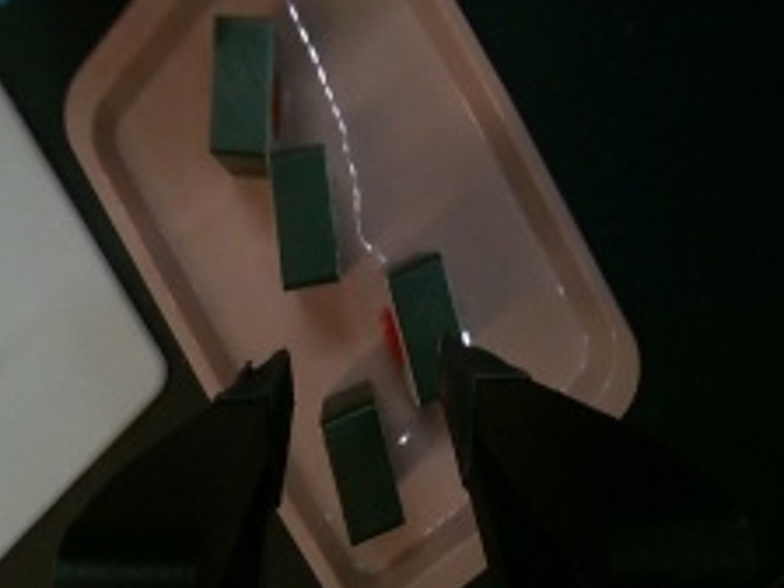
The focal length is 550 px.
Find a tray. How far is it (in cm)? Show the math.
Pixel: (428, 152)
Opposite edges: (179, 340), (528, 141)
Apparent size = sqrt((528 - 179)^2 + (340 - 141)^2) = 402 px
True size ≈ 15.2 cm
Distance = focal length * true size / apparent size = 550 * 15.2 / 402 = 20.8 cm
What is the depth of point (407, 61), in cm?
22.4
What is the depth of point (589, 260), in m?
0.22
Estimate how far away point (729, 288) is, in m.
0.23
